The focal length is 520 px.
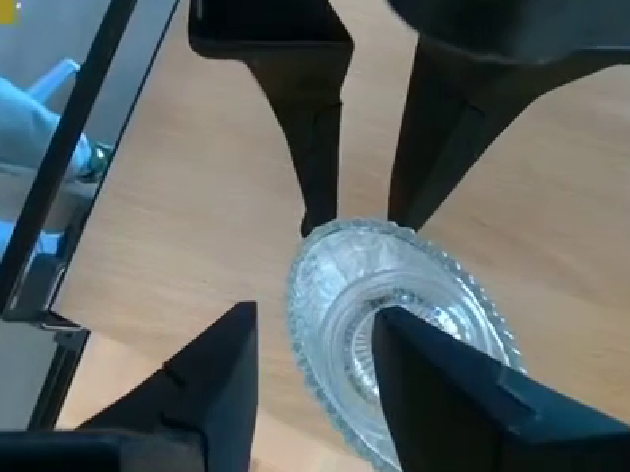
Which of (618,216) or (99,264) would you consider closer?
(618,216)

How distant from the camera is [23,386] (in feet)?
4.278

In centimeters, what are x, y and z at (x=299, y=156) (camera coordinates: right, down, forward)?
(-0.4, -2.0, 13.0)

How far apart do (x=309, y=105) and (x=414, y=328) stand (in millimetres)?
56

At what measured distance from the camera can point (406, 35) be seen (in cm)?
20.3

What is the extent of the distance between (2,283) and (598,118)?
222 mm

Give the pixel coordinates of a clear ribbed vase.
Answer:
(352, 317)

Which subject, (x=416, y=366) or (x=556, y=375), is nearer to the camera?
(x=416, y=366)

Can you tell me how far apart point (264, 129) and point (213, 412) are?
0.162 meters

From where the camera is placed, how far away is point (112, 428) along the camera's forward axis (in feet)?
0.182

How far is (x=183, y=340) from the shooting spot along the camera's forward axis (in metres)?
0.202

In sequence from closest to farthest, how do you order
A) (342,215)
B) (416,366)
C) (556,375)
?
1. (416,366)
2. (556,375)
3. (342,215)

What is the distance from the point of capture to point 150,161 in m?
0.218

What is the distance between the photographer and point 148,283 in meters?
0.209

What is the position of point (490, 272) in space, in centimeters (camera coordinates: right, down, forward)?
(6.0, 1.3, 18.3)

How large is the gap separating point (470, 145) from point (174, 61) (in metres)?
0.148

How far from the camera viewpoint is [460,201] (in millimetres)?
189

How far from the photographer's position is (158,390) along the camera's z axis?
0.216 ft
